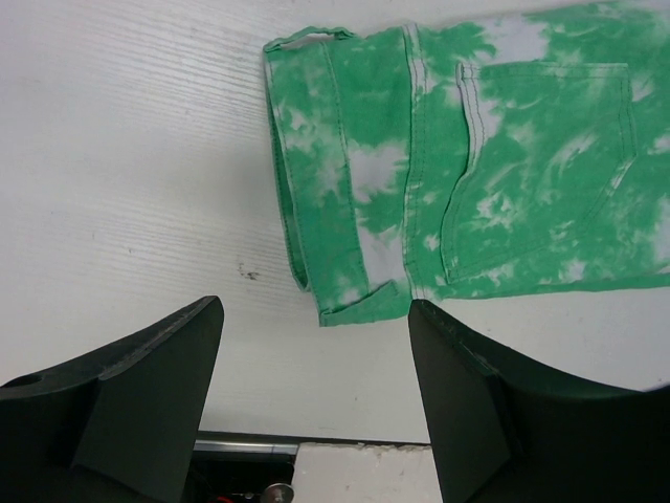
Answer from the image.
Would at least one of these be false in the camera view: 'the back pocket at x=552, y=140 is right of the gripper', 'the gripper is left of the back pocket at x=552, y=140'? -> No
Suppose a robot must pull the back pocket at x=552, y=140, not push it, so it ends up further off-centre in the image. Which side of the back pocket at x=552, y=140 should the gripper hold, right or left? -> Right
